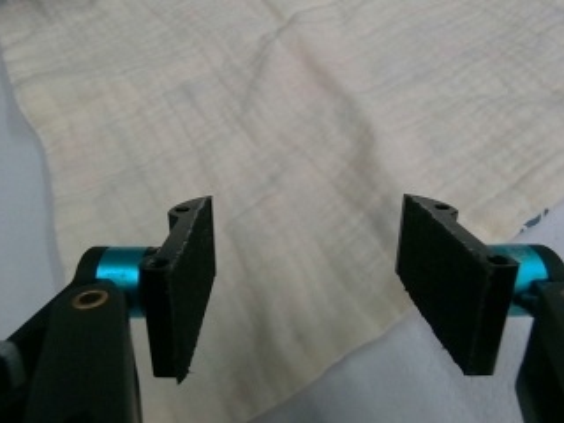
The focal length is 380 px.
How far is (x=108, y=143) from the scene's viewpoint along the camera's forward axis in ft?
0.572

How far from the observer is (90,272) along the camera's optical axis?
0.075m

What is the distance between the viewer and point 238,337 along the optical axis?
12.5 cm

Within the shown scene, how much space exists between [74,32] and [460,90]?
21.9 cm

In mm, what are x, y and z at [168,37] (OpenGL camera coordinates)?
(-65, 99, -215)

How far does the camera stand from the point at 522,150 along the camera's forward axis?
161 mm

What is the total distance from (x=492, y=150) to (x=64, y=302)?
16.3 cm

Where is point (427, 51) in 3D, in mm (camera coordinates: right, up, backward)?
(74, 81, -196)

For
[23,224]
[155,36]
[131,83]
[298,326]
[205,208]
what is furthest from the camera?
[155,36]

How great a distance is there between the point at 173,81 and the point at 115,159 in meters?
0.054

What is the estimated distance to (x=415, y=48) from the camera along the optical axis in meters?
0.198

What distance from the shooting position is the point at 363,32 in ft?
0.679

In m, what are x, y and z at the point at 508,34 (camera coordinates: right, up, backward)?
(0.116, 0.091, -0.200)

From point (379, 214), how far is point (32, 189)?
14.9 cm

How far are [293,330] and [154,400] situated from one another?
0.158 ft

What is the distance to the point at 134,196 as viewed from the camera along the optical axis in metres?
0.157

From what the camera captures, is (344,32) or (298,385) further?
(344,32)

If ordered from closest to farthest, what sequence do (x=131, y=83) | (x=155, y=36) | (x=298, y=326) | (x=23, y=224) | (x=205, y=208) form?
(x=205, y=208), (x=298, y=326), (x=23, y=224), (x=131, y=83), (x=155, y=36)

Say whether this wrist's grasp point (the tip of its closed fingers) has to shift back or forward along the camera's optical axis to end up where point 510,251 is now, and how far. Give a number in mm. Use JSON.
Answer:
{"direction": "back", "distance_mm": 35}

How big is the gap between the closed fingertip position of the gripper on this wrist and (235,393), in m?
0.053

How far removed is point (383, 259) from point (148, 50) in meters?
0.170

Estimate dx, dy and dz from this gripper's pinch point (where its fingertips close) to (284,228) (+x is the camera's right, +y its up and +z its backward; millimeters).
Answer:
(-4, 0, -34)

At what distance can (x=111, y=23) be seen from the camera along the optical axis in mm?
226

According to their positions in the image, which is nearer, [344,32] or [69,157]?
[69,157]

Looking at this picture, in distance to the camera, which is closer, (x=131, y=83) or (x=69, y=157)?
(x=69, y=157)

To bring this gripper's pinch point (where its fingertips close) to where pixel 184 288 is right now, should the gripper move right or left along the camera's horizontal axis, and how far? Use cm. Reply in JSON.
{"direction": "left", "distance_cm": 2.4}

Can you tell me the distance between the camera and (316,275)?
135 millimetres
